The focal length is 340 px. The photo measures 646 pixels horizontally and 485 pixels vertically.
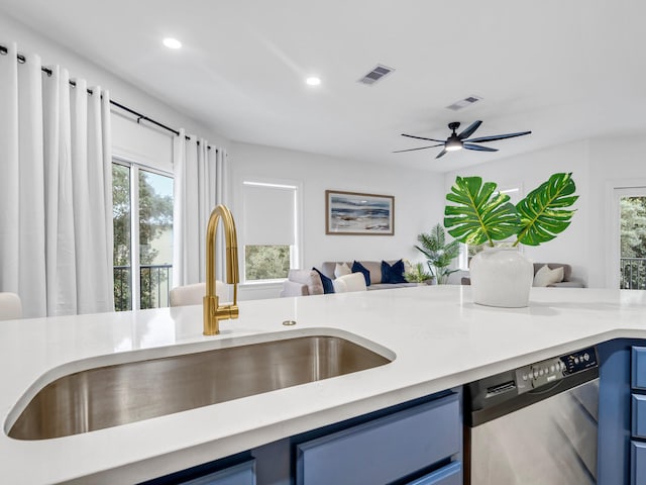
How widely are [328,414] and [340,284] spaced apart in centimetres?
194

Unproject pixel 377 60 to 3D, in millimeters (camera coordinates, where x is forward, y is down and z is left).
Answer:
(2781, -1492, -442)

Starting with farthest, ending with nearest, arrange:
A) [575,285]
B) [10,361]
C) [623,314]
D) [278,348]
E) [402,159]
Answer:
[402,159], [575,285], [623,314], [278,348], [10,361]

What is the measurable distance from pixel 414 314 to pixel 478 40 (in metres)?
2.29

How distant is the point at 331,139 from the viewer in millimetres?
4941

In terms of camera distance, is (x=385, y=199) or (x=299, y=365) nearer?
(x=299, y=365)

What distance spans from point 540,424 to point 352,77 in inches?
117

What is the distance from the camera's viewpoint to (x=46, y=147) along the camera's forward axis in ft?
7.86

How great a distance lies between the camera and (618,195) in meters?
4.69

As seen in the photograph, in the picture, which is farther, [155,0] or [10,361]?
[155,0]

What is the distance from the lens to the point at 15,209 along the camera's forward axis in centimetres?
214

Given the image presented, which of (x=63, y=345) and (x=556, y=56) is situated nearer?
(x=63, y=345)

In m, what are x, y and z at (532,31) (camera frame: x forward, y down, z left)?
(2.39, -1.48, -1.47)

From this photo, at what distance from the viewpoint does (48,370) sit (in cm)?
72

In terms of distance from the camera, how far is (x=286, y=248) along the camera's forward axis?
217 inches

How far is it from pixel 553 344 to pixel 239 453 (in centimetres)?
82

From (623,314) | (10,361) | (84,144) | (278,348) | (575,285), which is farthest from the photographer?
(575,285)

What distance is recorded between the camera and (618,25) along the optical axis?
7.66 feet

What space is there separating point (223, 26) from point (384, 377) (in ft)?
8.41

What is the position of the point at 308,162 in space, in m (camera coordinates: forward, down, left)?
(5.66, -1.34, 0.24)

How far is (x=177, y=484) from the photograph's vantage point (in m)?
0.47

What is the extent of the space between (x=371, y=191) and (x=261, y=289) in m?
2.73

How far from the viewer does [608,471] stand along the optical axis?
3.47 ft
